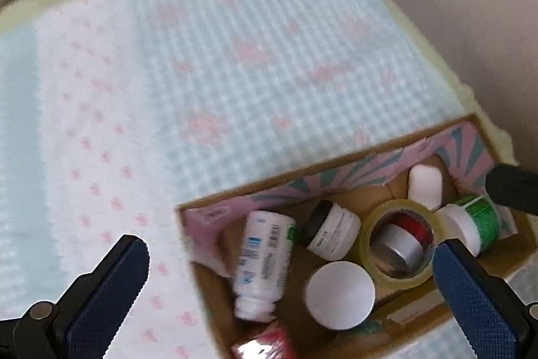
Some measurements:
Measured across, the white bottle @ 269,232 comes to 5 centimetres.
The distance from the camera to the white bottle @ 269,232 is 30 centimetres.
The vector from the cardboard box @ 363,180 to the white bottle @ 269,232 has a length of 12 centimetres.
